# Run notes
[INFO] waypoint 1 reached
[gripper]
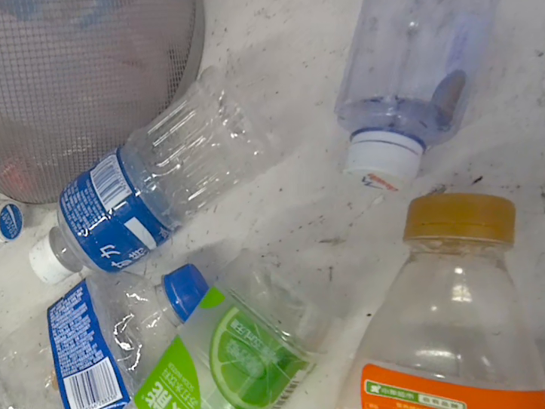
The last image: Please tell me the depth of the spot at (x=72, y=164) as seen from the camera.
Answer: Roughly 305 mm
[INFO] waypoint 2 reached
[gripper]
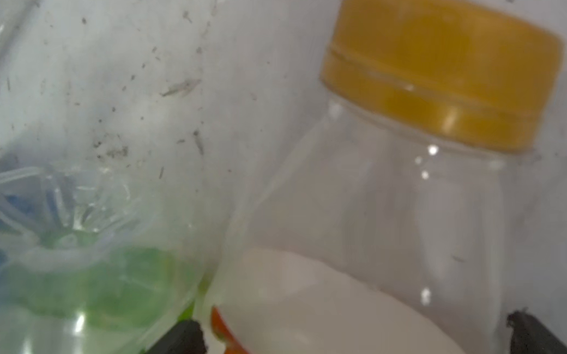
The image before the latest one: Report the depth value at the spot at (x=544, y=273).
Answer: Roughly 278 mm
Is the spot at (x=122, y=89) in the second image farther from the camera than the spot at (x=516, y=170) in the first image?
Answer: No
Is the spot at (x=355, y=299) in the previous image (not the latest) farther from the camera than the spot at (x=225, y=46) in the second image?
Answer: Yes
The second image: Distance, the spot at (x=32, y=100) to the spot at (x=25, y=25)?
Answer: Roughly 24 mm
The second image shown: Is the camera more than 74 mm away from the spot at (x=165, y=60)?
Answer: Yes
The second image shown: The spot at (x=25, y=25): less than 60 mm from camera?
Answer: No
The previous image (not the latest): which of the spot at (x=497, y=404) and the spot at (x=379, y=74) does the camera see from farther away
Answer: The spot at (x=379, y=74)
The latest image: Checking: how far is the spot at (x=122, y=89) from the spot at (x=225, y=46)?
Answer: Roughly 40 mm
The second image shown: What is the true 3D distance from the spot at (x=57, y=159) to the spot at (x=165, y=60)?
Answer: Roughly 57 mm
